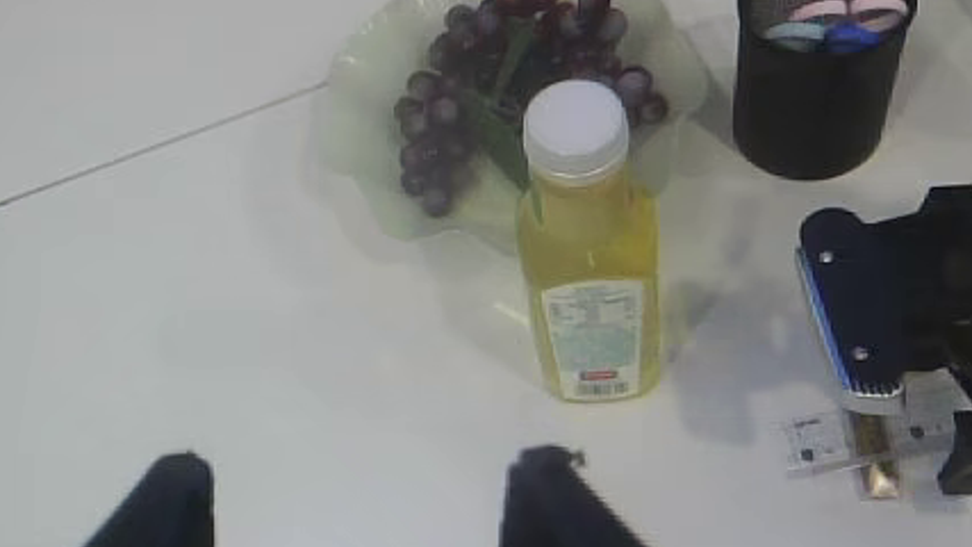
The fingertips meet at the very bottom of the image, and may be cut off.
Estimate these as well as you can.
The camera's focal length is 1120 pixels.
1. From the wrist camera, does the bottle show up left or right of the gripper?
right
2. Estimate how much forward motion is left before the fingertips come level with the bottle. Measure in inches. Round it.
13 inches
